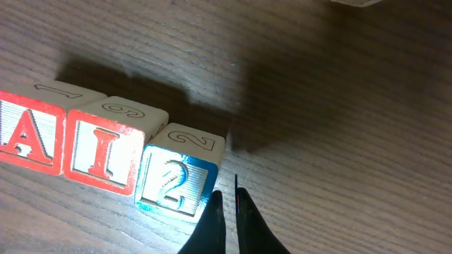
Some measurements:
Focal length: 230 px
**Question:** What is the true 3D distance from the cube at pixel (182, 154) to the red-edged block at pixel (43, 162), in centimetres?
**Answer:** 5.7 centimetres

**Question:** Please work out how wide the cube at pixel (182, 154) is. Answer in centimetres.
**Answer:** 2.9 centimetres

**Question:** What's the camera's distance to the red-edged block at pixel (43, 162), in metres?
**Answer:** 0.091 metres

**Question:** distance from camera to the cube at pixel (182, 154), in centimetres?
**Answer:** 8.6 centimetres

